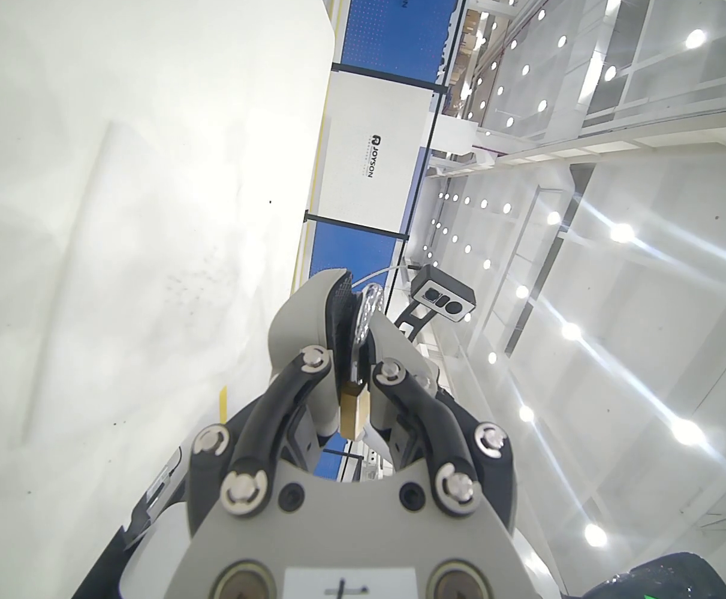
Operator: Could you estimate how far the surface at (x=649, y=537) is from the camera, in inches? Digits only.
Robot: 117.3
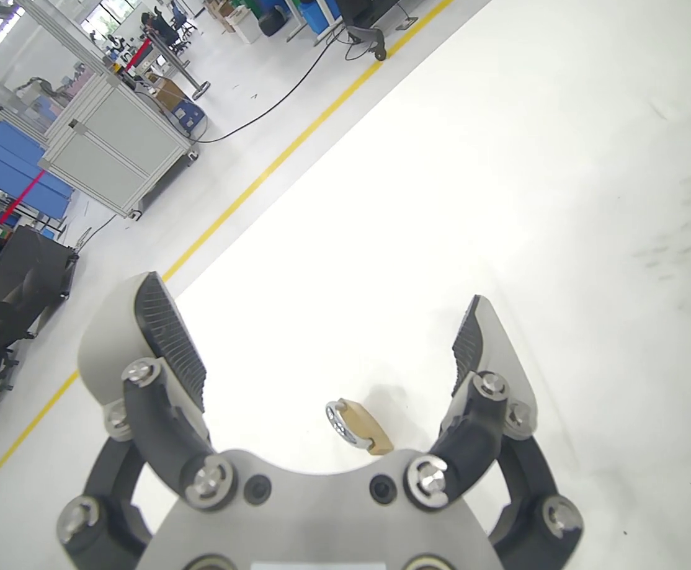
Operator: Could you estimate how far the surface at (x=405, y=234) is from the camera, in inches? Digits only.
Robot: 11.9
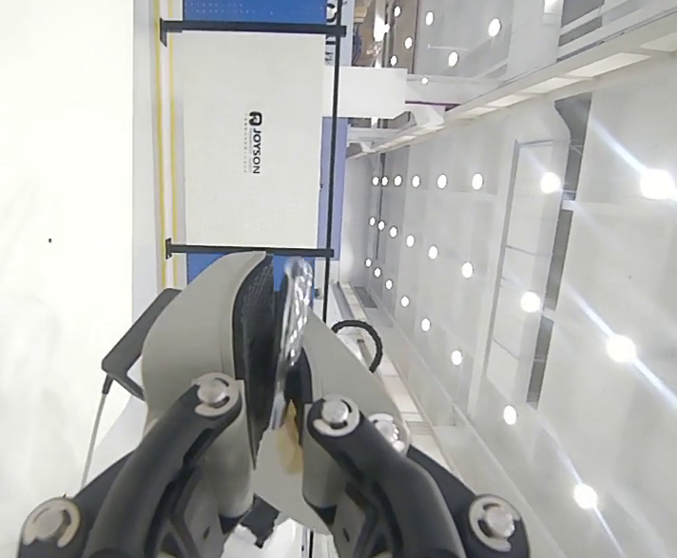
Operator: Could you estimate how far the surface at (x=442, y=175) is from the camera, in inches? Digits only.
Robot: 270.8
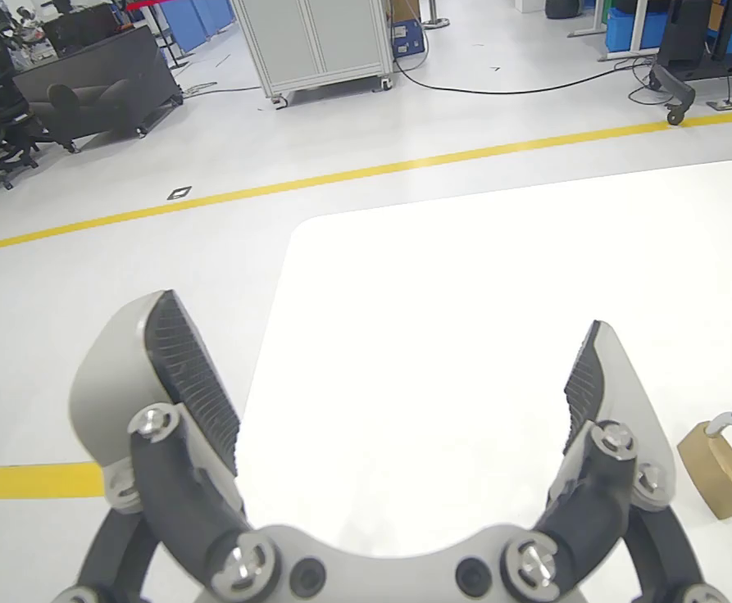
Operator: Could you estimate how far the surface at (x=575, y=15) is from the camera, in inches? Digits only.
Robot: 129.9
